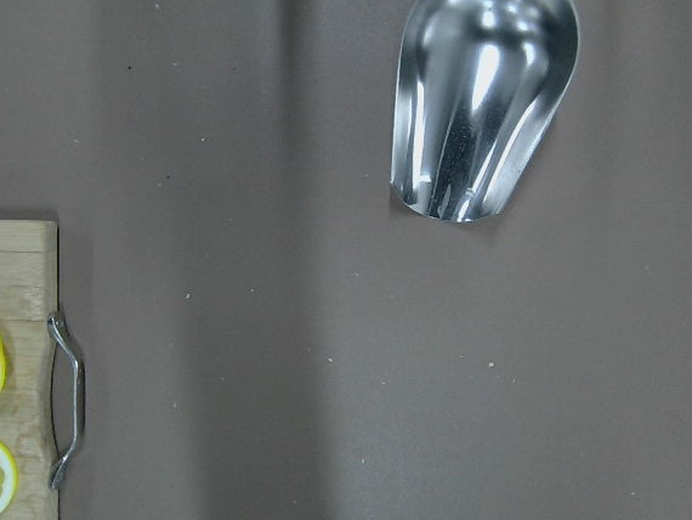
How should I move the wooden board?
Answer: Lift it by its handle and keep it level so the yellow pieces on top don't slide off.
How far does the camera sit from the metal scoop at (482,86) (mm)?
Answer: 328
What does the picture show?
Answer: A shiny metal scoop lies on a brownish-grey surface, with part of a wooden board with a metal handle and pieces of yellow fruit at the left edge.
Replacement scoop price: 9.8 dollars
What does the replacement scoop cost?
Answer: 9.8 dollars
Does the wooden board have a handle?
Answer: Yes, there is a metal handle on its side.
